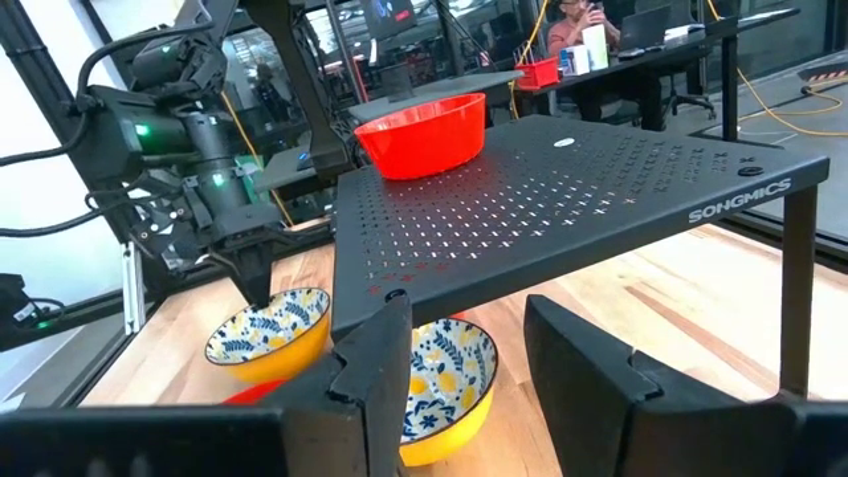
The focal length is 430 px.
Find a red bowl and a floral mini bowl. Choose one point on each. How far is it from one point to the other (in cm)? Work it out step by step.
Red bowl: pixel (422, 139), depth ~ 34.6 cm
Floral mini bowl: pixel (455, 351), depth ~ 33.1 cm
Offset across the image ~ 16.8 cm
Depth offset = 34.6 - 33.1 = 1.5 cm
Straight-line distance = sqrt(offset across the image**2 + depth offset**2) = sqrt(16.8**2 + 1.5**2) = 16.9 cm
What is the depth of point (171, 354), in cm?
54.0
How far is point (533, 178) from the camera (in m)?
0.276
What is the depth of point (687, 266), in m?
0.400
